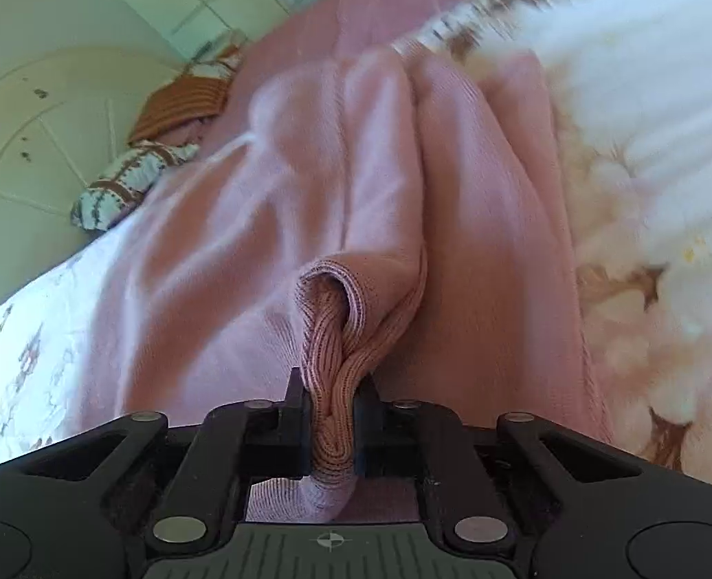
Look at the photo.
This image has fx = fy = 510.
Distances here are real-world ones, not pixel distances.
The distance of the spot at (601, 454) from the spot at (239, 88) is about 1791 mm.
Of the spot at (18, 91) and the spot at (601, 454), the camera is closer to the spot at (601, 454).
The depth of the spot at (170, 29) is 2245 mm.
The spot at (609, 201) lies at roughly 170 mm from the camera.
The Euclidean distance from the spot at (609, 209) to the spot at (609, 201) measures 4 mm.
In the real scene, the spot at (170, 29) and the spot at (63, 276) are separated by 2194 mm, point to point.
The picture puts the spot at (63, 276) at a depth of 564 mm.
